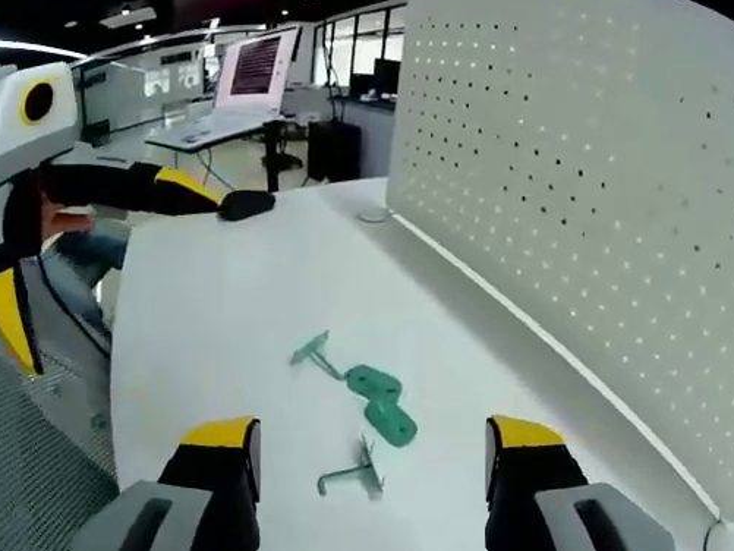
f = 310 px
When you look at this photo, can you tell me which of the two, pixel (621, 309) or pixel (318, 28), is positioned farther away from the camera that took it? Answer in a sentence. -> Pixel (318, 28) is farther.
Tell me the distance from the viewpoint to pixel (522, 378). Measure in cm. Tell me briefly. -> Depth: 25.9 cm.
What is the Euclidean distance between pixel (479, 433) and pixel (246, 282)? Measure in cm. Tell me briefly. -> 29.0 cm
